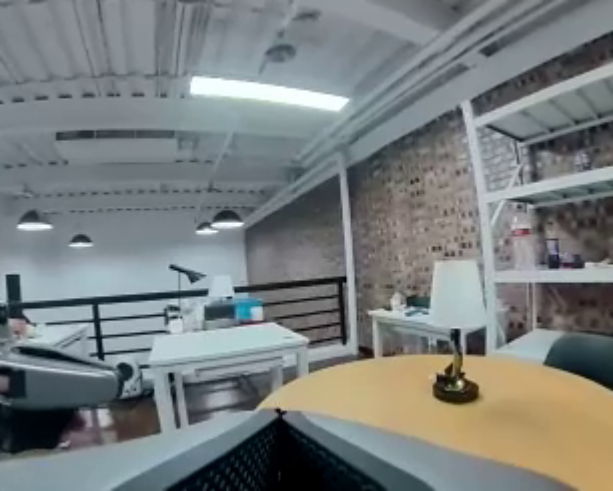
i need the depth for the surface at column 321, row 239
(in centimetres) 460.5
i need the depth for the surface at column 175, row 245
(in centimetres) 539.7
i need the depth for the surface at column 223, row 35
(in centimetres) 212.0
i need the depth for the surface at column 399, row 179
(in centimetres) 310.2
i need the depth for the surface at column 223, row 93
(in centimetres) 198.5
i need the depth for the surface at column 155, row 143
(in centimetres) 316.1
